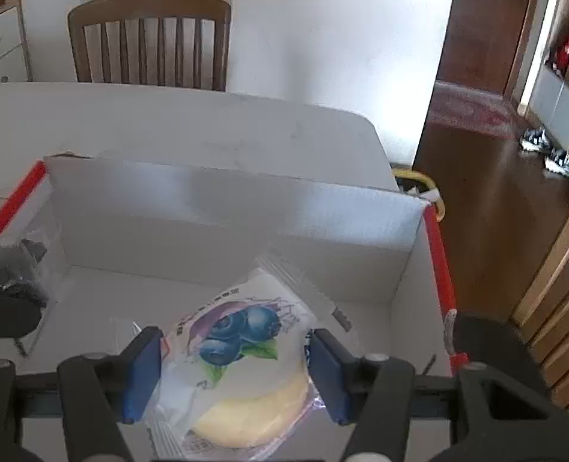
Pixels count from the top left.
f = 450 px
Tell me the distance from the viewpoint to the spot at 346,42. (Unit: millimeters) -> ~1187 mm
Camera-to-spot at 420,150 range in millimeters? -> ~2137 mm
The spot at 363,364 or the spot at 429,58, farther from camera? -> the spot at 429,58
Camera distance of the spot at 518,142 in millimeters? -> ~2368 mm
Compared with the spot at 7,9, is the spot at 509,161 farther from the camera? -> yes
